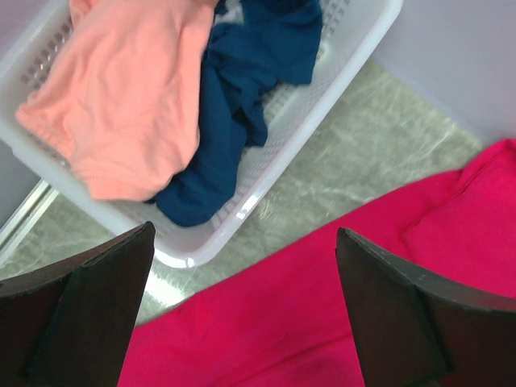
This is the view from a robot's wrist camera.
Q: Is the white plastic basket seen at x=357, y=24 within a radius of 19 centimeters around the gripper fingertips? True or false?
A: false
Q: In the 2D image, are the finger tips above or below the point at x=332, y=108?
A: below
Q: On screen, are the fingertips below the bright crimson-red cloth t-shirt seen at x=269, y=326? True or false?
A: false
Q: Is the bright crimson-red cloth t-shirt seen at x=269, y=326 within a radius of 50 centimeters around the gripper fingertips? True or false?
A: true
